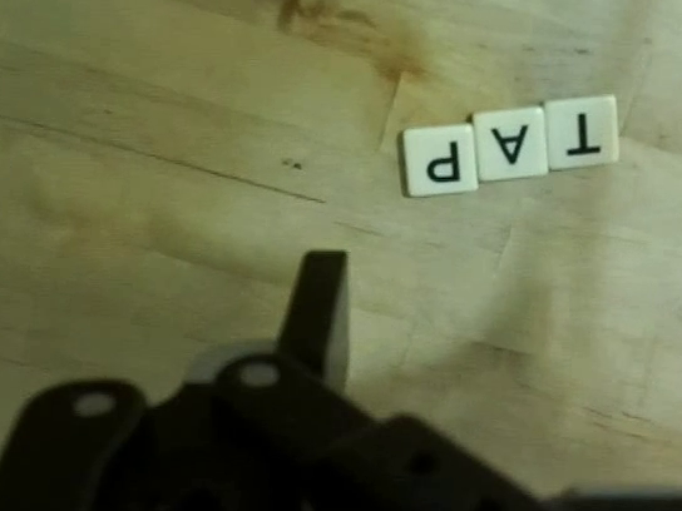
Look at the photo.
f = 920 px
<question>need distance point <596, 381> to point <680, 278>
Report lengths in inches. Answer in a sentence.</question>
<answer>The distance of point <596, 381> from point <680, 278> is about 1.6 in.</answer>
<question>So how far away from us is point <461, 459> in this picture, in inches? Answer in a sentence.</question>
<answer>The depth of point <461, 459> is 3.6 in.</answer>
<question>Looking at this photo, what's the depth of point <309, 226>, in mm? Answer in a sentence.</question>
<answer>From the lens, point <309, 226> is about 256 mm away.</answer>
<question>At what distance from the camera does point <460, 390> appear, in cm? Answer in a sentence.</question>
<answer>Point <460, 390> lies at roughly 27.3 cm from the camera.</answer>
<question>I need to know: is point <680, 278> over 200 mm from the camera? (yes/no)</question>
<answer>Yes.</answer>
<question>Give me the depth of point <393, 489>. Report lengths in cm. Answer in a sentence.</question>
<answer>Measured from the camera, point <393, 489> is 8.8 cm away.</answer>
